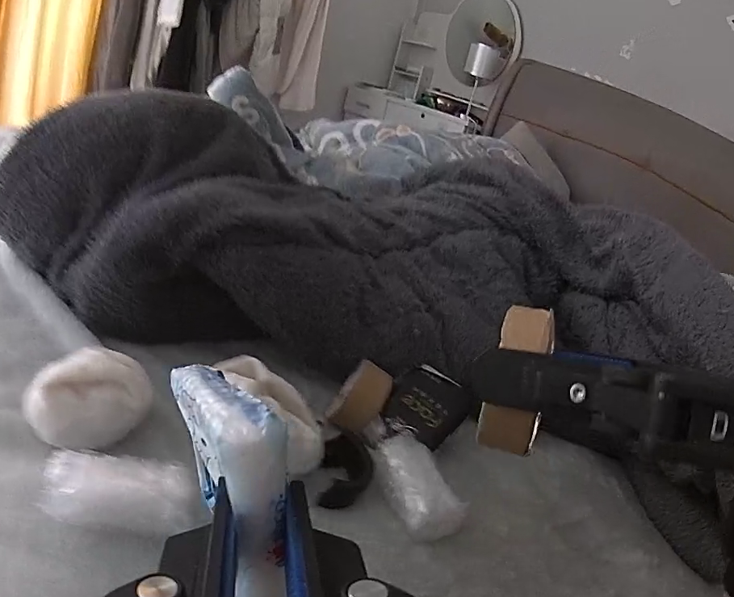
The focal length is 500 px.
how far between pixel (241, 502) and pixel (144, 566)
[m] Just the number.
0.12

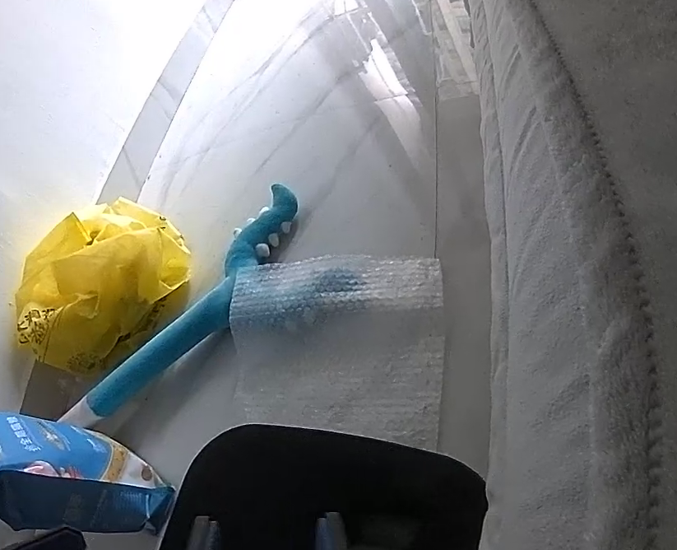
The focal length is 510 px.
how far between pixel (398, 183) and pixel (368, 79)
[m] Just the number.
0.31

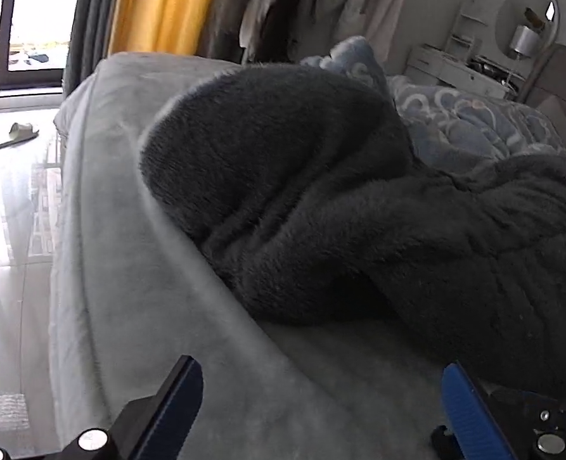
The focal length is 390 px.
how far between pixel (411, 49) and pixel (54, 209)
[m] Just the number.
2.21

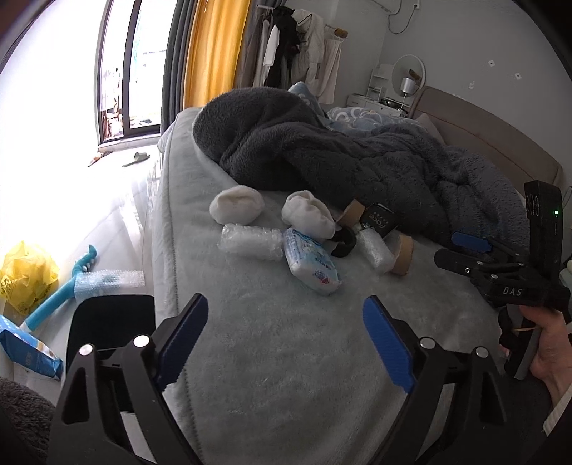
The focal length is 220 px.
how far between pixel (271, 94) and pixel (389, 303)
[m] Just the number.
0.40

